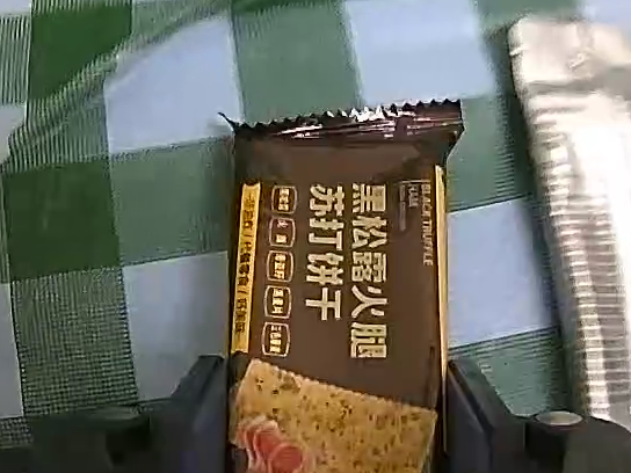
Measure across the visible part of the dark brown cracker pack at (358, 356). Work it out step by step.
True size: about 3.7 cm
Edge pixels: (232, 354), (445, 358)
Size in the image = sqrt((445 - 232)^2 + (358 - 354)^2) = 213 px
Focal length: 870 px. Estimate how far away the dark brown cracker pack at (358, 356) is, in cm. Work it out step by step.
Depth = focal length * true size / size in the image = 870 * 3.7 / 213 = 15.1 cm
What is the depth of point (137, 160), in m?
0.20
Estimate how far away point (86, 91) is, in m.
0.20
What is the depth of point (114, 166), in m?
0.20
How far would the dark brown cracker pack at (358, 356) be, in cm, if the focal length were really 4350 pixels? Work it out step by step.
Depth = focal length * true size / size in the image = 4350 * 3.7 / 213 = 75.6 cm
